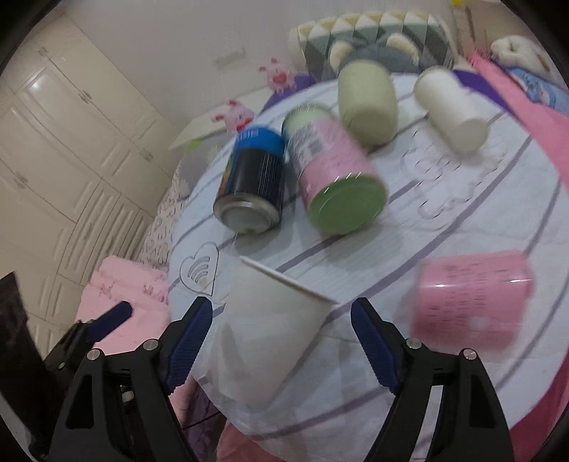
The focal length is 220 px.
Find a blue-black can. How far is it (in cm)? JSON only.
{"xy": [248, 204], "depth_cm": 18.8}
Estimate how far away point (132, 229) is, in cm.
148.6
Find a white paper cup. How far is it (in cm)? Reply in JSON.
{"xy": [271, 318], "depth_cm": 12.4}
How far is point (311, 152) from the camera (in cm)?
16.2
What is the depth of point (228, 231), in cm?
25.0
